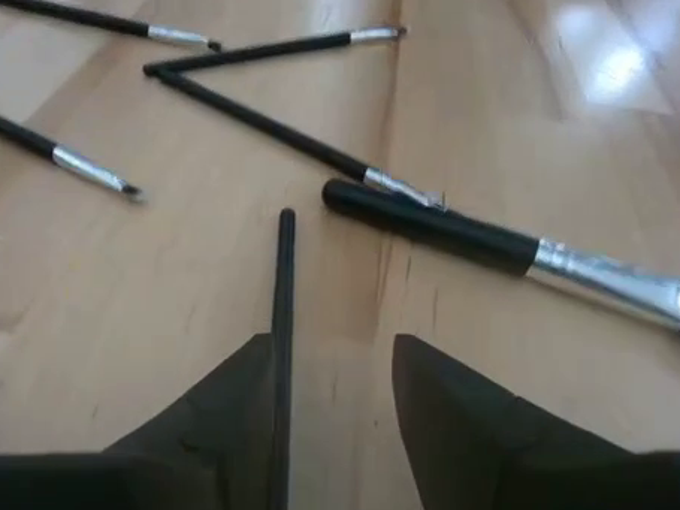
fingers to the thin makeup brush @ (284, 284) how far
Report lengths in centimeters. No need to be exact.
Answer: 4
